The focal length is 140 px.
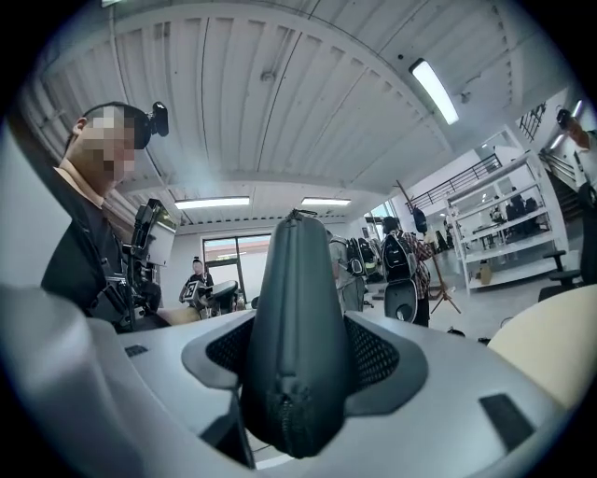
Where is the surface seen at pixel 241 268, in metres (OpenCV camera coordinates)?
(-1.659, 0.695, 3.670)

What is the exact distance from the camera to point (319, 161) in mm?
2122

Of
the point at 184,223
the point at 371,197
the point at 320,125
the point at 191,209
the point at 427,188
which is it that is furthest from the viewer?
the point at 427,188

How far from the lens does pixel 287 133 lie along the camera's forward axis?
1.524m

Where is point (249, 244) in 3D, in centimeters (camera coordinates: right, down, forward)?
(-150.2, 2.7, 393.4)

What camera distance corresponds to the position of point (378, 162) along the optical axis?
232.4cm

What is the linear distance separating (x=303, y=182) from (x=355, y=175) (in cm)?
120.8

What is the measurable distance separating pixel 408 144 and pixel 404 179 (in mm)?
1346

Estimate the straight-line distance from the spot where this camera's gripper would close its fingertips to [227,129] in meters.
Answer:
1.964

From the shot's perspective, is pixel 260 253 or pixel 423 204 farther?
pixel 423 204

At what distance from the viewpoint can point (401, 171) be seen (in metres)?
2.640

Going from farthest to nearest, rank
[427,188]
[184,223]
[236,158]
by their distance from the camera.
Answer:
[427,188] → [184,223] → [236,158]

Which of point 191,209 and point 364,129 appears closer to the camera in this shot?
point 364,129

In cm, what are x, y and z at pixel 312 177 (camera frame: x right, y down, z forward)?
(21.7, -121.5, 246.4)

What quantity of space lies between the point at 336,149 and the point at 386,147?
0.951 metres

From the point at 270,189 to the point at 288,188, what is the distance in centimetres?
37.4

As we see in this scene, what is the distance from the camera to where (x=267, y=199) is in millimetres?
2931

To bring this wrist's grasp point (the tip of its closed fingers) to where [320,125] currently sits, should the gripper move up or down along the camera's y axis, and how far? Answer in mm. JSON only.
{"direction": "up", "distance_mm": 1546}

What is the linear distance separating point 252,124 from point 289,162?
85.1cm

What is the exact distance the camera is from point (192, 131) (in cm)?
109.1

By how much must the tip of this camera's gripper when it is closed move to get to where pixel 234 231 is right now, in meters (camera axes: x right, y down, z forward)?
(-1.839, -0.364, 3.562)

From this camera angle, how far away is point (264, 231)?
3.996m

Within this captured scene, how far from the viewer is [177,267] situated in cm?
289.6

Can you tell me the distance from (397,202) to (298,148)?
27.728 feet

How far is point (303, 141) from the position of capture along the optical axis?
1683 mm

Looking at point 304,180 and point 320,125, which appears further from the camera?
point 304,180

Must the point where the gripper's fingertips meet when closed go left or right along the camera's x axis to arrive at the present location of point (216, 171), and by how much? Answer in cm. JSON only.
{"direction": "left", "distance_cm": 126.6}
